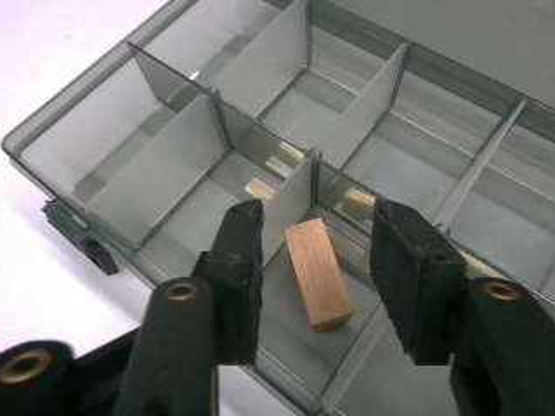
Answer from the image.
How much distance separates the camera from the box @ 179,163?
0.152 meters
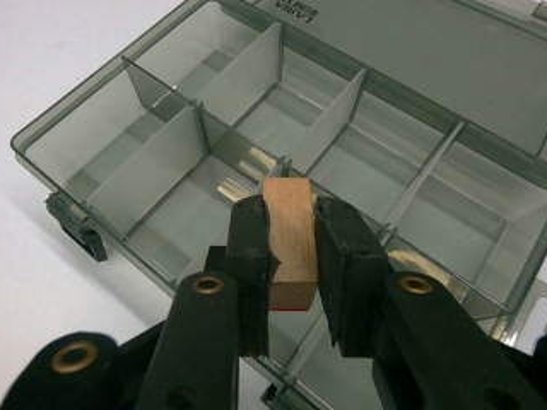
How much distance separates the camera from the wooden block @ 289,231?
0.090 meters
